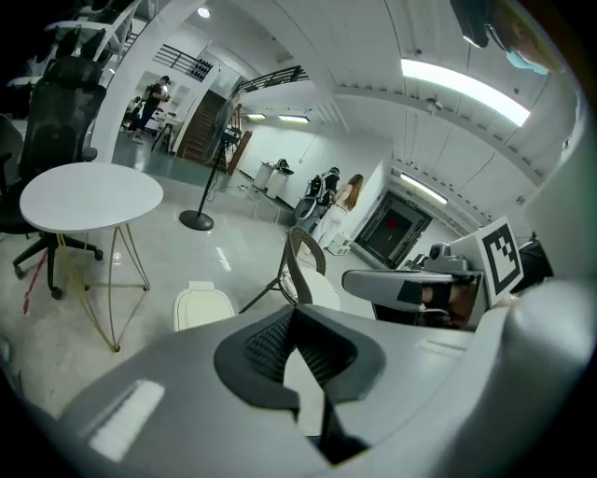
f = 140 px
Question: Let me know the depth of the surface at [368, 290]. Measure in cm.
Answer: 11.6

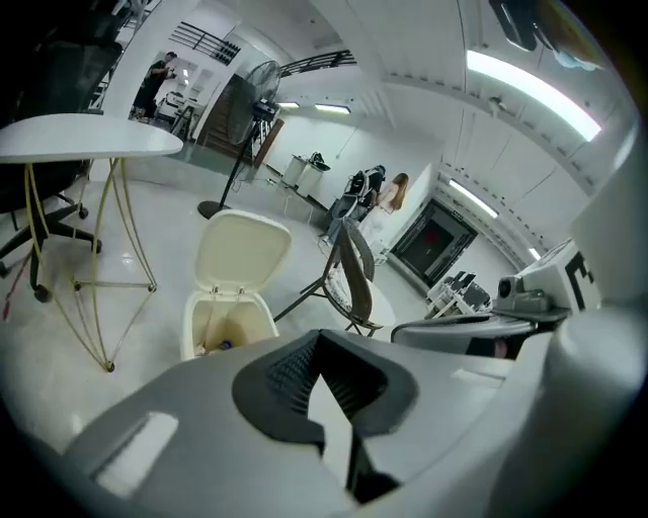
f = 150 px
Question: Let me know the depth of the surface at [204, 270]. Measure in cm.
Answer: 29.3

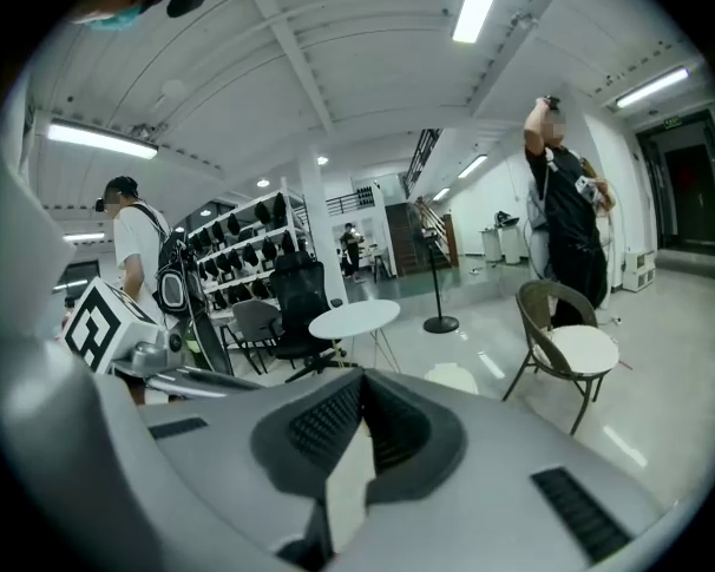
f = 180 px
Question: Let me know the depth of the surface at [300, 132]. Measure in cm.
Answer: 202.5

